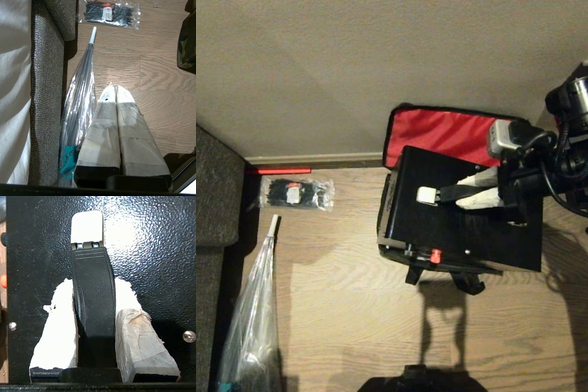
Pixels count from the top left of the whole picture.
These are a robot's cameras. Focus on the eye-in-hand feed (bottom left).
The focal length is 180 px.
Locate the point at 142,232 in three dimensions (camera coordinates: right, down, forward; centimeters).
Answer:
(3.3, -4.7, 13.8)

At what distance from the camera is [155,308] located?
0.136 m

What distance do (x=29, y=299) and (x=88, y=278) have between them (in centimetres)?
6.6

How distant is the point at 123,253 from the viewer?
0.138 m

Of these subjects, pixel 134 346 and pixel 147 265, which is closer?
pixel 134 346

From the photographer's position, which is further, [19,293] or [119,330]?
[19,293]

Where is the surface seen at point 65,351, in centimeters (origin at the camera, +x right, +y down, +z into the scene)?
(-1.5, 2.6, 7.8)

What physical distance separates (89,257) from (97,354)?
6.2cm

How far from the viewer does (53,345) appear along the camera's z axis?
3.14 inches

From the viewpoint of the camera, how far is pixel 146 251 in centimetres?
13.7

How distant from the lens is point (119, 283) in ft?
0.387

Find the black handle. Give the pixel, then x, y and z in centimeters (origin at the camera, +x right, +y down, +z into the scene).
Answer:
[93, 305], at (-0.3, 0.7, 10.7)

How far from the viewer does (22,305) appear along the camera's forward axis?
0.486ft

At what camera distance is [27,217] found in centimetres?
15.0

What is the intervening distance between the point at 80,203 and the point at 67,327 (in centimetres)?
10.9

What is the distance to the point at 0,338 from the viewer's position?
0.544m

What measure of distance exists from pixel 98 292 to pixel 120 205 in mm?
78
